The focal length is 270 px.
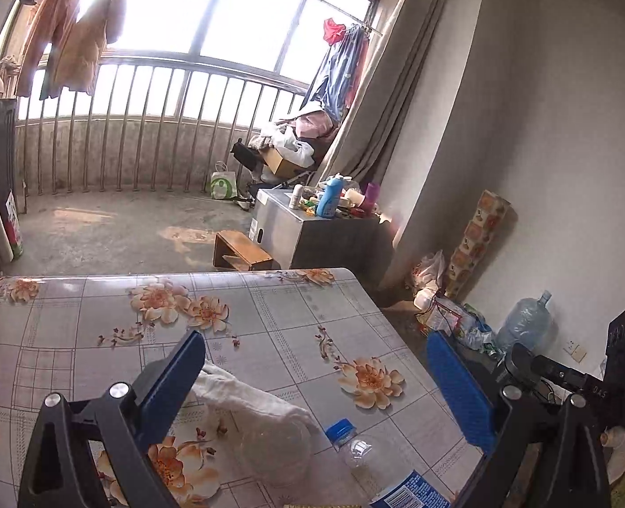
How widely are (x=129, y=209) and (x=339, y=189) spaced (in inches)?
54.73

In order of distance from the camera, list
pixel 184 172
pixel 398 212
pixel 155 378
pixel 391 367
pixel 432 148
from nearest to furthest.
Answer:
1. pixel 155 378
2. pixel 391 367
3. pixel 432 148
4. pixel 398 212
5. pixel 184 172

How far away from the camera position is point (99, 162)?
4.988ft

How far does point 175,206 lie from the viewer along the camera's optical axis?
5.749 ft

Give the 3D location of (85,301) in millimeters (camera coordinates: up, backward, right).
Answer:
(-70, -307, -347)

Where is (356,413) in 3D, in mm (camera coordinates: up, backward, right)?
(-209, -313, 58)

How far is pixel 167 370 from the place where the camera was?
0.241 ft

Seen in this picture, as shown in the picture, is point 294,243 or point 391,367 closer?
point 391,367

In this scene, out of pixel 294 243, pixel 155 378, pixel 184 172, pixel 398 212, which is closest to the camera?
pixel 155 378

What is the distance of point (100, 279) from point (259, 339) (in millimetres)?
290

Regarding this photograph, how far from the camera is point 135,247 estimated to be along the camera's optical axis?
1215 mm

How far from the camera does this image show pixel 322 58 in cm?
205.0

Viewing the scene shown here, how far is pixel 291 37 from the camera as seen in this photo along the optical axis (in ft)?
6.202

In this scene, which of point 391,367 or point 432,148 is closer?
point 391,367

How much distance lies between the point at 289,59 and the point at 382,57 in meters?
1.279

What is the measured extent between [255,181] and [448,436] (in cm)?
183.7

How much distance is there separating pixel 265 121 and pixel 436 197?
150.5 centimetres

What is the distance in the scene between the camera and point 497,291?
4.896ft

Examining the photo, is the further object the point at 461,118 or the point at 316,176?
the point at 316,176

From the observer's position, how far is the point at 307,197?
4.182ft

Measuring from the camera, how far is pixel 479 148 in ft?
4.608

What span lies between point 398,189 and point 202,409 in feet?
4.709

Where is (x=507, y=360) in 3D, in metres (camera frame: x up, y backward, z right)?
(-0.506, -1.002, 0.942)
